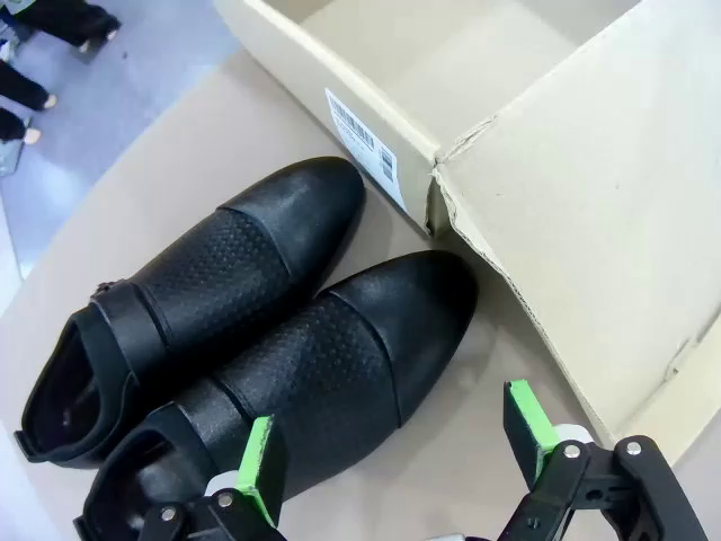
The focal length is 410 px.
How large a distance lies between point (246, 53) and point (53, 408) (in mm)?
299

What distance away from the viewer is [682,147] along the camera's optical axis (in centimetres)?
15.2

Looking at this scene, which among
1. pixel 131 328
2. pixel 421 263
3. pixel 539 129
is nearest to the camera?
pixel 539 129

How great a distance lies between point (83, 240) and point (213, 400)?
229mm

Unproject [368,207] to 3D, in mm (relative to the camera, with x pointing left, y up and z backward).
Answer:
(0, 55, -258)

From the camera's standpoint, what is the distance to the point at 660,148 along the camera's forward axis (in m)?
0.150

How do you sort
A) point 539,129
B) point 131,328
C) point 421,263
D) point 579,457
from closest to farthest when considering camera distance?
point 579,457, point 539,129, point 131,328, point 421,263

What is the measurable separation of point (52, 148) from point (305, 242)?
1914 mm

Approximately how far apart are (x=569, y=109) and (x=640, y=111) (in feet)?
0.145

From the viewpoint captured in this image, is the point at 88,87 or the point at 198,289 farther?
the point at 88,87

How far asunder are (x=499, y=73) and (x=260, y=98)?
17.9 centimetres

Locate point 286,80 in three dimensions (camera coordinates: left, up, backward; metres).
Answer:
(0.055, 0.142, -0.244)

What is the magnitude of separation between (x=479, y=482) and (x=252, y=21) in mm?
302

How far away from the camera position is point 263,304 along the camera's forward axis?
8.50 inches

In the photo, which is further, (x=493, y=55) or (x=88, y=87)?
(x=88, y=87)

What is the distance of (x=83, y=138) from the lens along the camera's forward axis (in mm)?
1342

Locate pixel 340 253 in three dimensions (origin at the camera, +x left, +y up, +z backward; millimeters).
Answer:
(17, 24, -244)

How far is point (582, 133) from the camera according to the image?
0.139 m

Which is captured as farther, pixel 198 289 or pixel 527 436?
pixel 198 289

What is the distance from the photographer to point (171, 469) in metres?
0.157

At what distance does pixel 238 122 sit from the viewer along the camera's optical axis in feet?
0.917

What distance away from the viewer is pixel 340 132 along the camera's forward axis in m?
0.217

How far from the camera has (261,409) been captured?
184 mm
